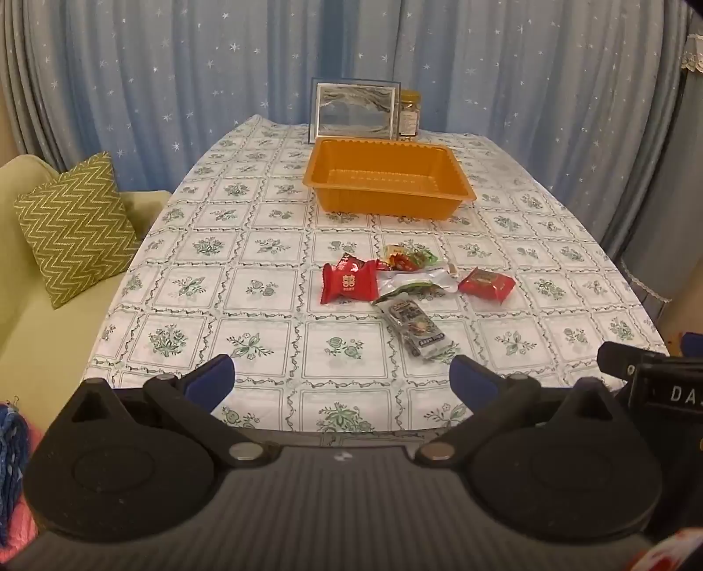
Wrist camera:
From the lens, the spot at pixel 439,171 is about 24.2 in away.
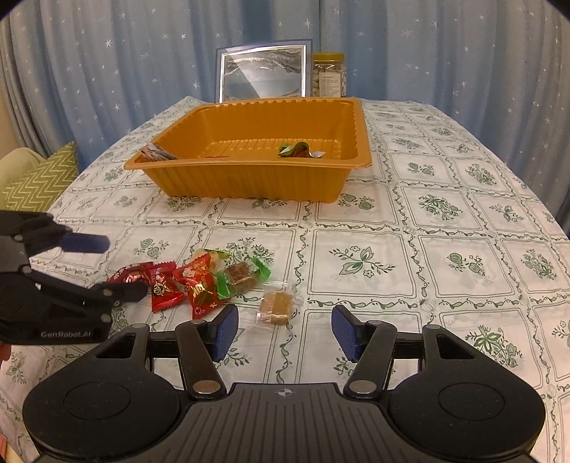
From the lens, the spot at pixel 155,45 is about 23.4 in away.
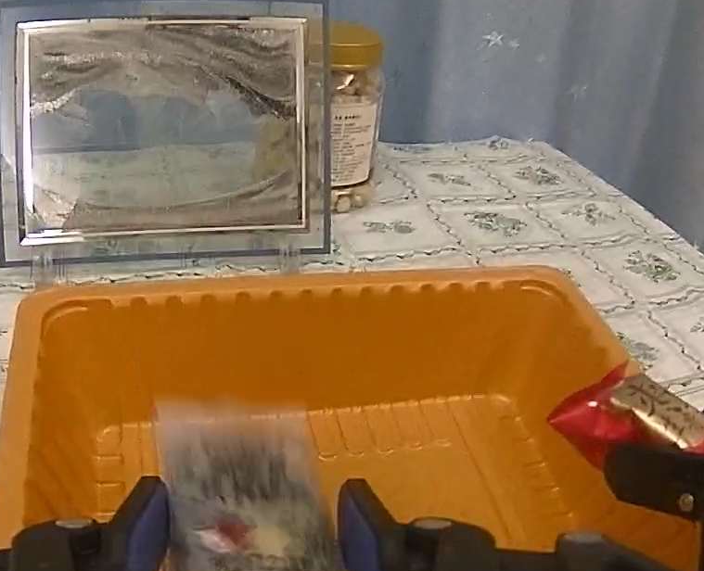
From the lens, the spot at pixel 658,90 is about 34.9 in away.
